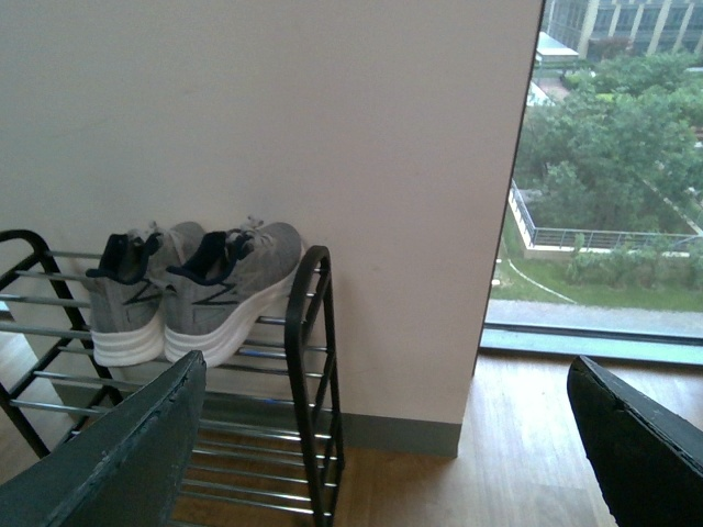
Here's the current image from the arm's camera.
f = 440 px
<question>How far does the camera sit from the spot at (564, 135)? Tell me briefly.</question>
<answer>Roughly 0.913 m from the viewpoint.</answer>
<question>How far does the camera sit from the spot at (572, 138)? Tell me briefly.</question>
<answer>Roughly 0.914 m from the viewpoint.</answer>
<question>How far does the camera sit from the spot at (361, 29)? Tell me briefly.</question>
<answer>Roughly 0.506 m from the viewpoint.</answer>
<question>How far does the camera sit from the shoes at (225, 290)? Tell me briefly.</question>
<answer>Roughly 0.476 m from the viewpoint.</answer>
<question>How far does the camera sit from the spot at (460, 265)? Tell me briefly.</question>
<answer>Roughly 0.657 m from the viewpoint.</answer>
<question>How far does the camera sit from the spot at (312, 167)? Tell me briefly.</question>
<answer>Roughly 0.596 m from the viewpoint.</answer>
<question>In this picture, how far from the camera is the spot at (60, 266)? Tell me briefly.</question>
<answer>It's roughly 0.748 m from the lens.</answer>
